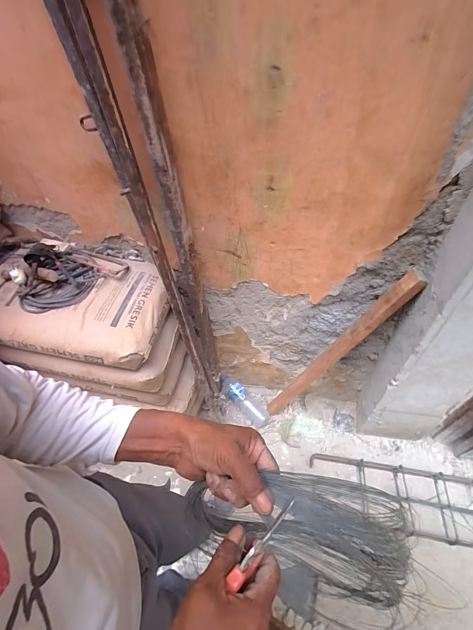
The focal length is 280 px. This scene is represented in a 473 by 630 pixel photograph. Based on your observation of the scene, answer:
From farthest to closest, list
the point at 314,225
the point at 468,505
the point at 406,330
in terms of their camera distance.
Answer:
the point at 468,505, the point at 406,330, the point at 314,225

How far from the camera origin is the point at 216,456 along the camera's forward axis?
0.303 m

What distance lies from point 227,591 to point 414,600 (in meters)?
1.136

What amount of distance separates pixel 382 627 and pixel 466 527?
1.553 feet

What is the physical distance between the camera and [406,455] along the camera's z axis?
123.7cm

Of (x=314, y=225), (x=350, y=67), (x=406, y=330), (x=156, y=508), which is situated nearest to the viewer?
(x=350, y=67)

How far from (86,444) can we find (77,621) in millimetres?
151

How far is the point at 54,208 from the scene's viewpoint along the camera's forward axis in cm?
90.7

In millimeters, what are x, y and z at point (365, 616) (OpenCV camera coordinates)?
(437, 1020, 948)

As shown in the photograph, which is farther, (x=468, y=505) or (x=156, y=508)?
(x=468, y=505)

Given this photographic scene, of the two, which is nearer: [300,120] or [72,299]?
[300,120]

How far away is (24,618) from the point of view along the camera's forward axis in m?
0.213

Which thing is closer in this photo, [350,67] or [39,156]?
[350,67]

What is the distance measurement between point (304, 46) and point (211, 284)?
0.689m

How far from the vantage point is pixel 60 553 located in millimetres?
264

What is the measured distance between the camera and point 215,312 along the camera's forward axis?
1151 mm

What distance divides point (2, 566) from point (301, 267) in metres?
0.848

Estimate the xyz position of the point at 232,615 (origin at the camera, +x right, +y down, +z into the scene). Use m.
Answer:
(-0.003, 0.264, 0.245)

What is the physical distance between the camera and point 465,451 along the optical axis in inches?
45.31

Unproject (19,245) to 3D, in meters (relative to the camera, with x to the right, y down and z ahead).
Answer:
(-0.725, -0.234, 0.937)

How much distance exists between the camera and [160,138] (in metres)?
0.636

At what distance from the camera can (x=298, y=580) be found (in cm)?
100.0

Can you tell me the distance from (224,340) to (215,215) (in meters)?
0.610
